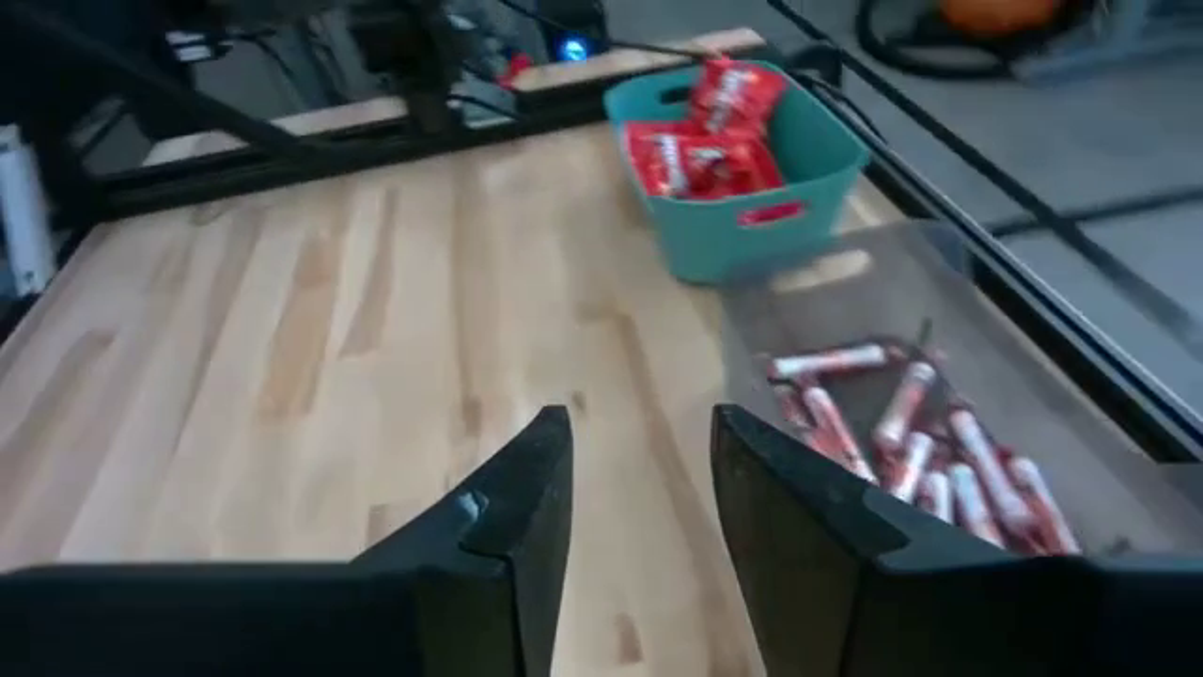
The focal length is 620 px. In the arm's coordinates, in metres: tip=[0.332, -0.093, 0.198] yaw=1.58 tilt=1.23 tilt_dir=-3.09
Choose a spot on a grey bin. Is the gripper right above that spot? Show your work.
Grey bin: at (940, 358)
Where the gripper would land: below the picture
Error right in the picture ≈ 0.170 m
Error up in the picture ≈ 0.192 m
Picture right, in the arm's axes = (cos(yaw), sin(yaw)) = (cos(1.58), sin(1.58)) = (-0.009, 1.000)
Picture up, in the arm's axes = (-sin(yaw), cos(yaw)) = (-1.000, -0.009)
Move = error right × picture right + error up × picture up = 0.170 × (-0.009, 1.000) + 0.192 × (-1.000, -0.009) = (-0.194, 0.168) m
Goal = tip + move = (0.332, -0.093) + (-0.194, 0.168) = (0.138, 0.075) m
Length of the move = √((-0.194)² + 0.168²) = 0.257 m
Lined up (within 0.02 m)? 0.257 ≥ 0.02, so no
